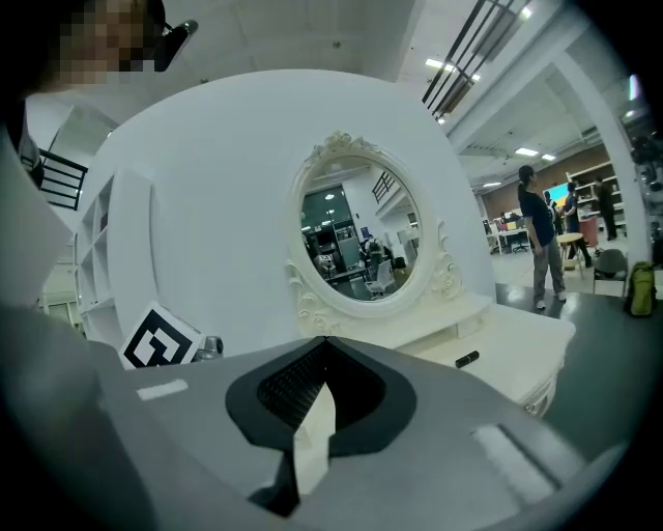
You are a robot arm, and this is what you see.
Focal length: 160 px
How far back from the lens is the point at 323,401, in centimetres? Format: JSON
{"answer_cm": 36.5}
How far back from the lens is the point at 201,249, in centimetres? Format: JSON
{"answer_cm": 55.3}
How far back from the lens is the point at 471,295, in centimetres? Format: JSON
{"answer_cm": 49.8}
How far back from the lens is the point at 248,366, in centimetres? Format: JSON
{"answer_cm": 6.3}
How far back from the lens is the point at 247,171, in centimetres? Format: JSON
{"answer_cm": 54.8}
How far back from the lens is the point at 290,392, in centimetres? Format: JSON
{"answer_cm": 6.7}
